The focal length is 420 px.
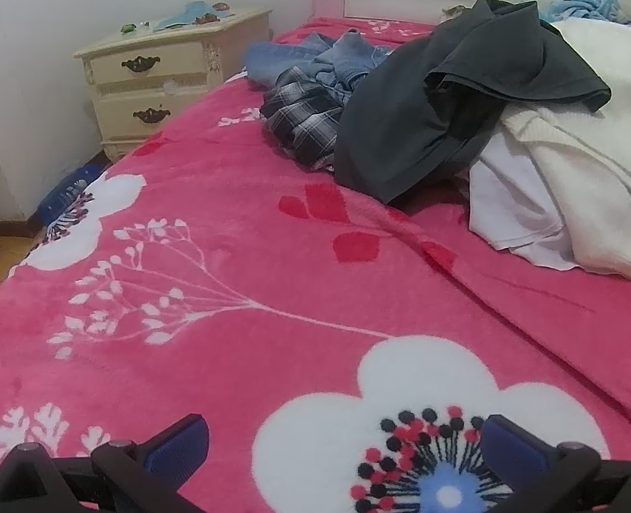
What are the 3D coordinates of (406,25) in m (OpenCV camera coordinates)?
(0.265, -0.735, 1.165)

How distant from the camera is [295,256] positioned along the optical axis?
410mm

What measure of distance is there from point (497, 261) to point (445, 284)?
0.07m

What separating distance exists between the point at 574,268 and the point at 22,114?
1608 millimetres

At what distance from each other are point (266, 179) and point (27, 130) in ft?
4.15

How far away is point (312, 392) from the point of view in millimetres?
299

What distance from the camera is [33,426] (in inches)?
10.67

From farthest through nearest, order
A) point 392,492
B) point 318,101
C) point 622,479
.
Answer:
1. point 318,101
2. point 392,492
3. point 622,479

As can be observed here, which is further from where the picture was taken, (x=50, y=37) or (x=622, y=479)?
(x=50, y=37)

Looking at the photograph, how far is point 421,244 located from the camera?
0.41 metres

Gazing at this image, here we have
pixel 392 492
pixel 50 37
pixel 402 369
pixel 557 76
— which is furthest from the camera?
pixel 50 37

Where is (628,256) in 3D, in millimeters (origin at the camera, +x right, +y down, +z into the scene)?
(319, -13, 350)

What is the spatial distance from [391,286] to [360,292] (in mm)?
30

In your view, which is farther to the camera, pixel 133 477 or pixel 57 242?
pixel 57 242

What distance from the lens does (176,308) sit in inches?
14.27

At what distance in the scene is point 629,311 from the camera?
334 mm

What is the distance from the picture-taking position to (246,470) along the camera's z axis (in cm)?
25.4

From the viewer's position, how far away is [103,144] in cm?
147.7

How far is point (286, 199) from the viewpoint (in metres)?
0.48

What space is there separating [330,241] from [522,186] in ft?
0.67

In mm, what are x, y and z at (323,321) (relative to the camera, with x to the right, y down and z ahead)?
(6, 54, 349)

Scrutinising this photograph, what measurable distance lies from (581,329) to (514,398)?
106 mm

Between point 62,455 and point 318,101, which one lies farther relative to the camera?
point 318,101
